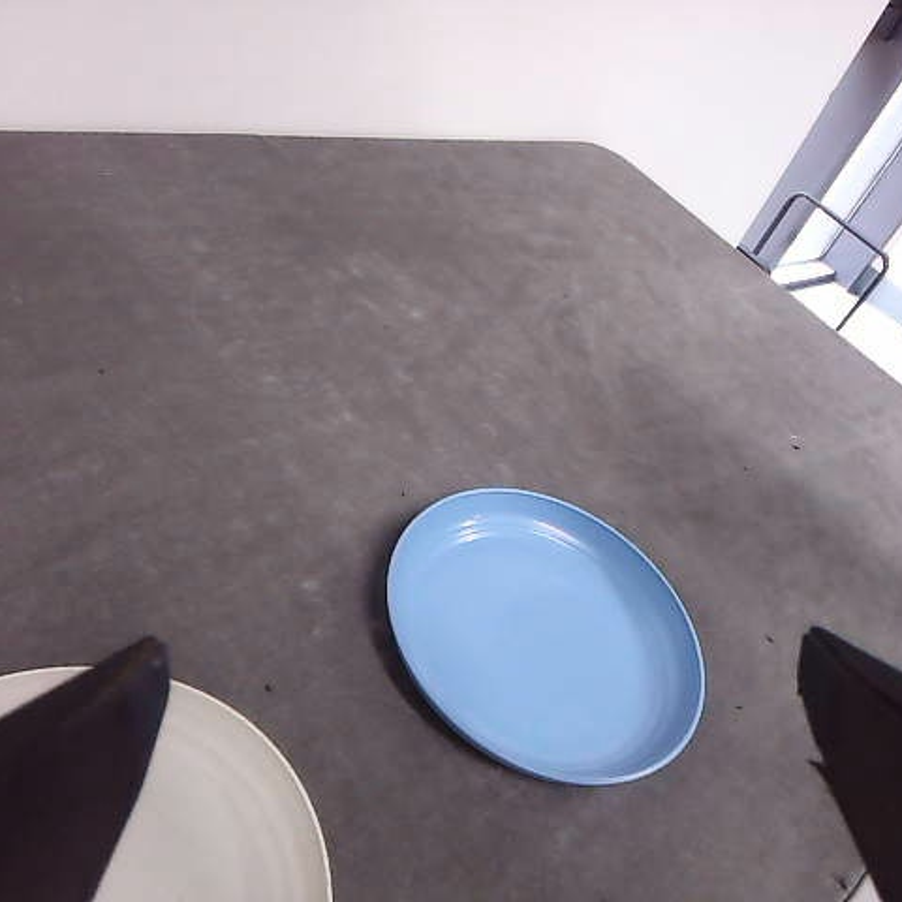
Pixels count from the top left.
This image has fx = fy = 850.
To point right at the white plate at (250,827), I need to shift 10.3cm to the left and 21.0cm down.
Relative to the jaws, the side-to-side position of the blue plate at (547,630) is 3.5cm to the right.
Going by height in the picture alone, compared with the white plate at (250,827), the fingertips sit higher.
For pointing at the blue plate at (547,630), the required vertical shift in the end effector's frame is down.
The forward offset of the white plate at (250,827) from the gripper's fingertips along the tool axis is 18.5cm.
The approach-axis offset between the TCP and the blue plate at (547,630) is 33.5cm.
